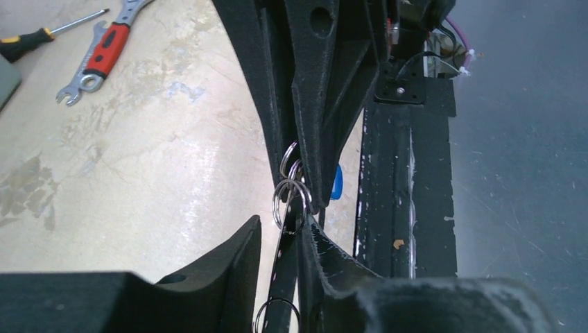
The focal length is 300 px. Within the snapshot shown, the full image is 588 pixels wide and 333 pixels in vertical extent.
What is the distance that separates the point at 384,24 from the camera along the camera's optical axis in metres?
0.132

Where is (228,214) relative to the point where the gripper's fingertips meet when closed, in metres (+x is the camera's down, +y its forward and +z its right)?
(0.032, 0.217, -0.077)

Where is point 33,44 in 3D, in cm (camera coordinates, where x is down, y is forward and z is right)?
(-20.1, 48.1, -42.8)

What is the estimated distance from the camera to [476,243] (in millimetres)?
337

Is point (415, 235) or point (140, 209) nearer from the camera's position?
point (415, 235)

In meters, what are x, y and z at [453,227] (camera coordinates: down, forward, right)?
(0.069, 0.344, 0.180)

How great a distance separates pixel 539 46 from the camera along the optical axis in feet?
1.489

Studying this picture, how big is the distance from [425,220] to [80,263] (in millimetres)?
406

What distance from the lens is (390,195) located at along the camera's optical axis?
36.6 cm

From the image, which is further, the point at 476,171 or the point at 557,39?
the point at 557,39

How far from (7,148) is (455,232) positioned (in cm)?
59.8

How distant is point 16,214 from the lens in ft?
1.218

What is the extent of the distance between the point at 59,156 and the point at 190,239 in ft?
0.749

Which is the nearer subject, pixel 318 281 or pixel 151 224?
pixel 318 281

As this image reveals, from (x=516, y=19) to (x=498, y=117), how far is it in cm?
20.5

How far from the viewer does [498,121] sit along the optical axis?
1.316 feet

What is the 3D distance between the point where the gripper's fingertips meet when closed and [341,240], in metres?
0.217

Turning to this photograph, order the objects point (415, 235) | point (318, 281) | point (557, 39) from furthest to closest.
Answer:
point (557, 39) → point (415, 235) → point (318, 281)

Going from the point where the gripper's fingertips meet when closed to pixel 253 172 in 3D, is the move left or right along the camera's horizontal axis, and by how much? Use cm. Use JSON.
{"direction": "left", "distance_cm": 5.0}

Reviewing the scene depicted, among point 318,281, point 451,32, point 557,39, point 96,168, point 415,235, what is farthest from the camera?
point 557,39

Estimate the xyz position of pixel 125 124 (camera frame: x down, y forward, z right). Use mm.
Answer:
(-62, 422, -245)

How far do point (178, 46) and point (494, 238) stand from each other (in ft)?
1.710

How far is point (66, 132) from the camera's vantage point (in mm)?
420

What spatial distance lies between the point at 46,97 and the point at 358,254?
504mm

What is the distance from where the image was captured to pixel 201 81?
45.1 centimetres

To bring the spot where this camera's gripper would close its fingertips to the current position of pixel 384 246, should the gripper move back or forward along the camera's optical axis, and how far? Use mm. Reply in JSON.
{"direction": "forward", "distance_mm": 193}

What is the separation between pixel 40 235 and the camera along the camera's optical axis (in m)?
0.359
